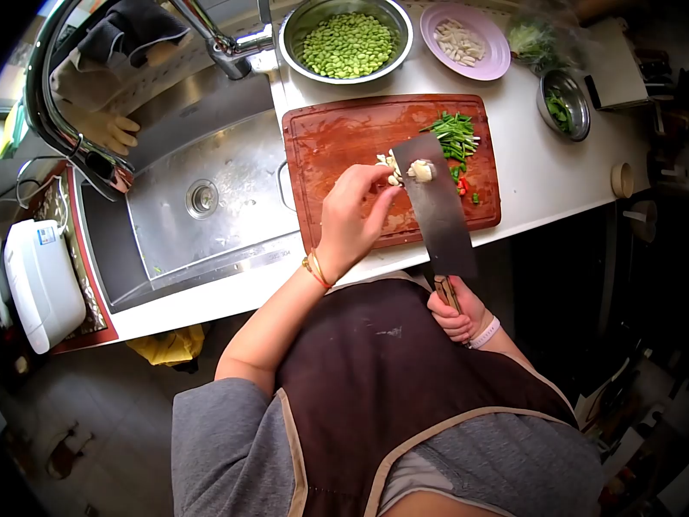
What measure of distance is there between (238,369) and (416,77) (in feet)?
1.877

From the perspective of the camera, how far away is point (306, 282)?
1.047 ft

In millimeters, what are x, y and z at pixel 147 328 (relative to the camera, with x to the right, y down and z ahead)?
(-531, 185, 550)

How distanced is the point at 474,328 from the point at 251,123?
0.691m

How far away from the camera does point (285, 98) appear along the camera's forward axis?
1.426 feet

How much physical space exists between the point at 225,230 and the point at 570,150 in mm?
970

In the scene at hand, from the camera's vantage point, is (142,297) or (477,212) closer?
(477,212)

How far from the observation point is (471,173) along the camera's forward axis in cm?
45.3

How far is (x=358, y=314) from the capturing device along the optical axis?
37.1 cm

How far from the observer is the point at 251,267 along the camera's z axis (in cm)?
52.3

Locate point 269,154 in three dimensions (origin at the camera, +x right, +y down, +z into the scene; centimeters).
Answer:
(-20.2, -27.3, 64.4)

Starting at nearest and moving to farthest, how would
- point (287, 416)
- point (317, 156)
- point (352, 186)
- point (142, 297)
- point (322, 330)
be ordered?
point (287, 416), point (352, 186), point (322, 330), point (317, 156), point (142, 297)

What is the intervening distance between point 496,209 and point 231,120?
0.683m

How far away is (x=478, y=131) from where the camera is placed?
0.434m

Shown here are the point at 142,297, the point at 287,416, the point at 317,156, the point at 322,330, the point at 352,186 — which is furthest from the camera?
the point at 142,297

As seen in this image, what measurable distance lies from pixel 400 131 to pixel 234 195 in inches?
18.41

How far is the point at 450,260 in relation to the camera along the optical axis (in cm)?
34.4

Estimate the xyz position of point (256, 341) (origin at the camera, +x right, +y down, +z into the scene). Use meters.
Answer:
(-0.111, 0.102, 0.308)

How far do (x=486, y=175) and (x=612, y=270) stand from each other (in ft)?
2.193

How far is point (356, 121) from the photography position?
16.83 inches

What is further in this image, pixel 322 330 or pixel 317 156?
pixel 317 156

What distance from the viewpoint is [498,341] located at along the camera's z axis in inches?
13.99

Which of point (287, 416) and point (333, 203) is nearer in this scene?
point (287, 416)
